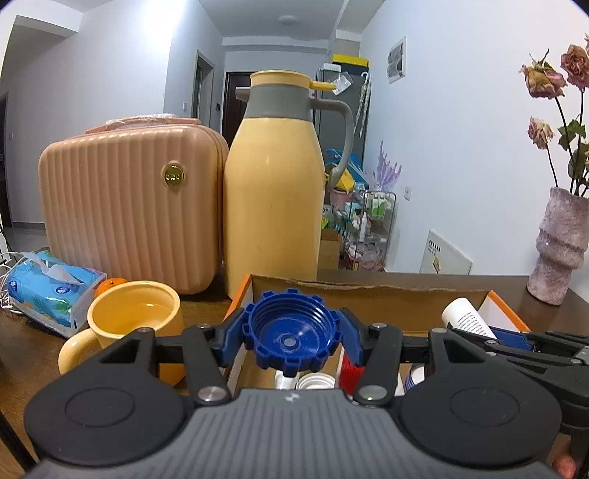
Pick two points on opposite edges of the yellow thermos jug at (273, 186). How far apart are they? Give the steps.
Actual size ≈ 13.1 cm
Edges: (223, 179), (324, 193)
Apparent size = √((324 - 223)² + (193 - 179)²) = 102 px
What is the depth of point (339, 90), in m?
2.49
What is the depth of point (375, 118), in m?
2.33
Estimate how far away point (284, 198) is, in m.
0.33
